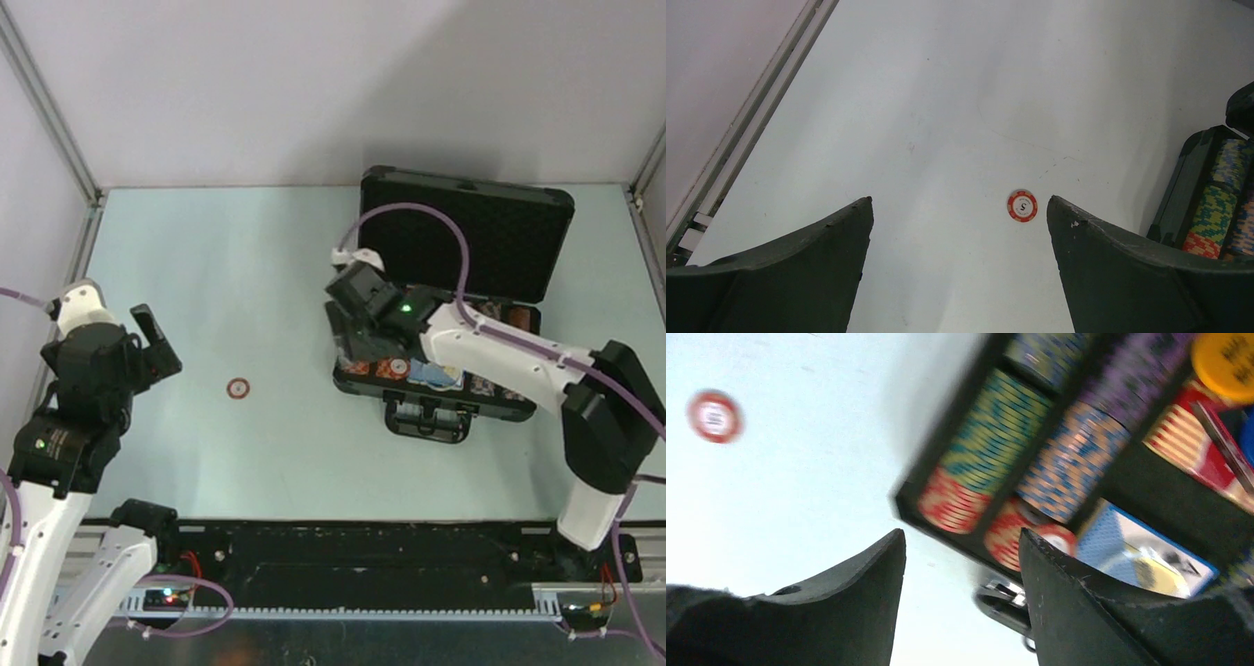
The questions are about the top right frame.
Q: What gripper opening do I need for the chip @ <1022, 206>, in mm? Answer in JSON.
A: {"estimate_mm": 40}
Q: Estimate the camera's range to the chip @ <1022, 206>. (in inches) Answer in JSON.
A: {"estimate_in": 15.1}
